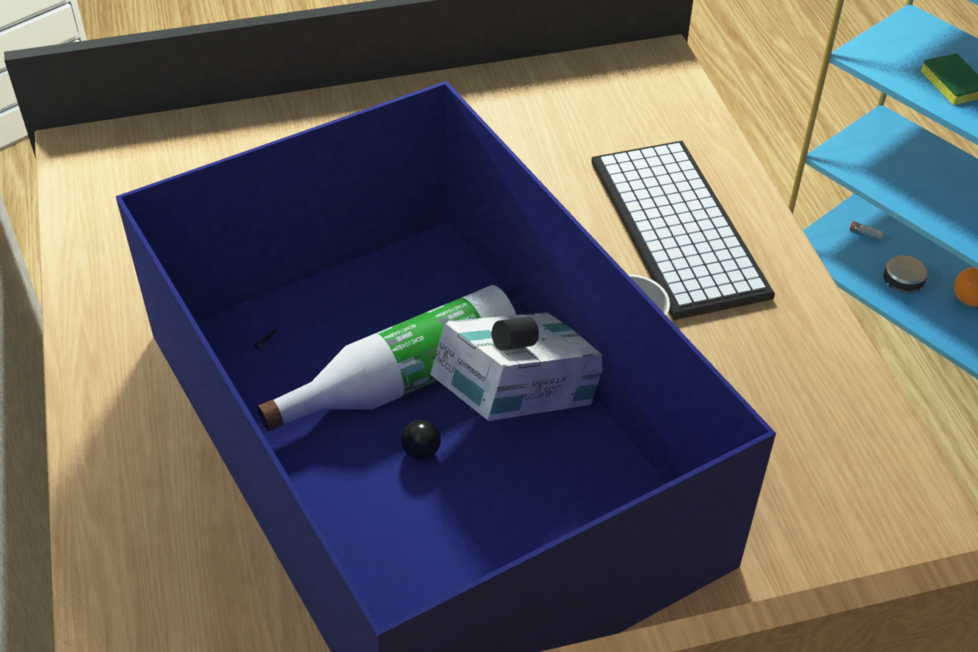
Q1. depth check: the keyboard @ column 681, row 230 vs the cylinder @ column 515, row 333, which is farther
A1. keyboard

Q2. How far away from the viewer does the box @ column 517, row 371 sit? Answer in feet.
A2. 4.4

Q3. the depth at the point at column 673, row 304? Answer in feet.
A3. 5.1

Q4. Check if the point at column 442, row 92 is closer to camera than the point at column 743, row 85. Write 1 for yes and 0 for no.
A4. 1

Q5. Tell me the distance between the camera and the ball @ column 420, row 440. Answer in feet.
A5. 4.5

